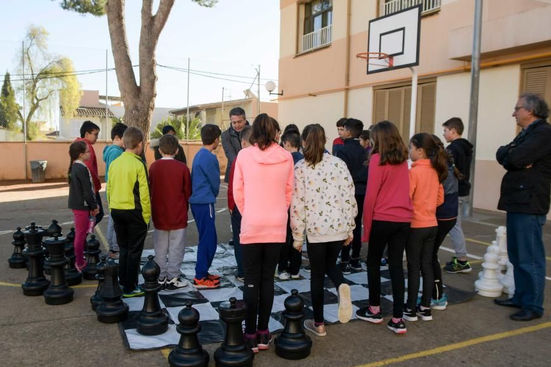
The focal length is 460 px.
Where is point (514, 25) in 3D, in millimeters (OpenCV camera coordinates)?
(4809, -3183, 9340)

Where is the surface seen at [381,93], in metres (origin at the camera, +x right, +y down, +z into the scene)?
(3.07, -2.60, 13.36)

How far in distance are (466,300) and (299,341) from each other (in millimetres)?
2207

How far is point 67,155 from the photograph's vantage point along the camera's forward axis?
17.8m

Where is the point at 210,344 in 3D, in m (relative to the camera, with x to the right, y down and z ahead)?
(-0.51, 1.25, 3.48)

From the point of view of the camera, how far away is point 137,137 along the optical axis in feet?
14.6

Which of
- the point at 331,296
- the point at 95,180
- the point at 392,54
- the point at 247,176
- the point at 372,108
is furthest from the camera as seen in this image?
the point at 372,108

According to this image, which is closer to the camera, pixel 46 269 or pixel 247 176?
pixel 247 176

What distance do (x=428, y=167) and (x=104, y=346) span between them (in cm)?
300

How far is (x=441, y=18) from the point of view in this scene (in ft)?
37.3

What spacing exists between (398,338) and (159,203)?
2.58 metres

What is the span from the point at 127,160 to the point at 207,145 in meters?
0.90

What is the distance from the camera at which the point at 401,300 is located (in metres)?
3.78

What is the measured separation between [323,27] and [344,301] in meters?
14.2

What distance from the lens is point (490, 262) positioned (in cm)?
477

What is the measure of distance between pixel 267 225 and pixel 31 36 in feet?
84.6

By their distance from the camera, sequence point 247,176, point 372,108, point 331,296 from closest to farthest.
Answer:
point 247,176 < point 331,296 < point 372,108

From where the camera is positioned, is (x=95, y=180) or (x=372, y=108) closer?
(x=95, y=180)

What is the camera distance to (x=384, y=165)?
3681mm

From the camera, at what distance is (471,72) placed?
33.4 feet

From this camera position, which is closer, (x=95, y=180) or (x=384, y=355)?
(x=384, y=355)

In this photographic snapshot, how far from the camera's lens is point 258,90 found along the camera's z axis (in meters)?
25.7

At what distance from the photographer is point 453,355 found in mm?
3422
